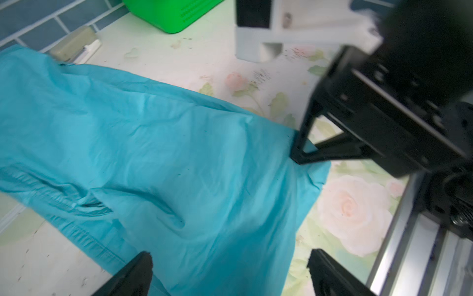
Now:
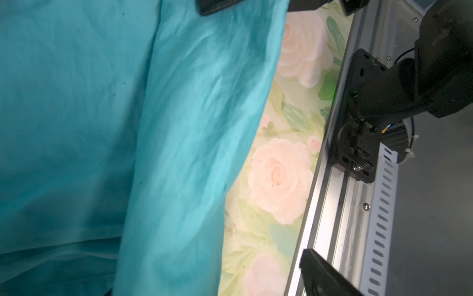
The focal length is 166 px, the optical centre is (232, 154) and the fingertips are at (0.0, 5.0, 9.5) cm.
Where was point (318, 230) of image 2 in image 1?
[397, 276]
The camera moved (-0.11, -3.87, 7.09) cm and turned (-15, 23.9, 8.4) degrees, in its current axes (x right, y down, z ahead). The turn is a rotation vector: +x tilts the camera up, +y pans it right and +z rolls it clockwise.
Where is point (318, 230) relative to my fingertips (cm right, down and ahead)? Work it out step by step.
Match in image 1: (397, 276)
Lens distortion: small
Corrected for the turn = (397, 276) rotated by (15, -23.9, -8.4) degrees = (294, 187)
Disparity in y = 187 - 230 = -43 px
Pixels from centre = 187 - 154 = 33 px
Depth = (focal length * move down - pixels from centre * move ahead) / disparity = (166 * (-3.87) - 33 * 7.09) / (-43) = (-642.42 - 233.97) / (-43) = -876.39 / (-43) = 20.4 cm
Right of the camera ≈ 10.6 cm
Down from the camera ≈ 8.7 cm
Offset = (right, down, depth) - fingertips = (10.6, 8.7, 20.4) - (0.0, 5.0, 9.5) = (10.6, 3.7, 10.9) cm
Would the fingertips close on that exact spot? no
